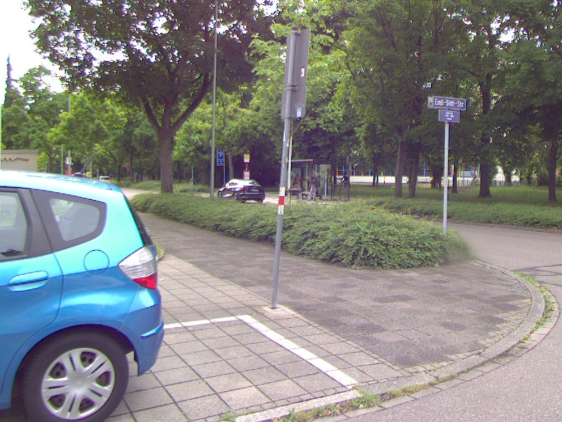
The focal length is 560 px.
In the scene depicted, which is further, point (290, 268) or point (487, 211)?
point (487, 211)

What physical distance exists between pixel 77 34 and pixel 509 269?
739 inches

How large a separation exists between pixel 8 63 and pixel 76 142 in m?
41.3

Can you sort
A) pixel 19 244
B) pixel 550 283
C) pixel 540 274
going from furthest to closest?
pixel 540 274
pixel 550 283
pixel 19 244

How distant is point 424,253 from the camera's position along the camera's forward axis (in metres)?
9.91

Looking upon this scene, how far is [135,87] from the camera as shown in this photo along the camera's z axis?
22852 mm

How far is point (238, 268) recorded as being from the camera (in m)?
8.79

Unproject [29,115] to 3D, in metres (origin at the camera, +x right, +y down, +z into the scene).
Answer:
(-35.56, -13.06, 80.84)

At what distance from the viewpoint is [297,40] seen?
5965mm

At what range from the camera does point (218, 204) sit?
1642cm

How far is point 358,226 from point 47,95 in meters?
75.7

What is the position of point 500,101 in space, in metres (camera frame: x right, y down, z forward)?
(10.06, -4.78, 24.69)

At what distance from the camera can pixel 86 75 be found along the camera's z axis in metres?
26.6

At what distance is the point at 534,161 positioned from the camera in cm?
5708

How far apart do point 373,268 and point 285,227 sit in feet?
8.81

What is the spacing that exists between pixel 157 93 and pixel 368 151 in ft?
51.8

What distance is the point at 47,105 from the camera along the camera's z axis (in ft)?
248

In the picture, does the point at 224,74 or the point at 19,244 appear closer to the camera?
the point at 19,244

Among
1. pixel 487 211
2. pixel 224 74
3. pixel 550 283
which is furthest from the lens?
pixel 224 74

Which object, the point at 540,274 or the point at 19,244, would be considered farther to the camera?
the point at 540,274

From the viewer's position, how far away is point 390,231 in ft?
32.1

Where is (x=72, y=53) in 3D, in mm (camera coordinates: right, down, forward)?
(-8965, -6537, 24347)

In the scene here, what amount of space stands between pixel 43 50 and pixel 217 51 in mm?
7568
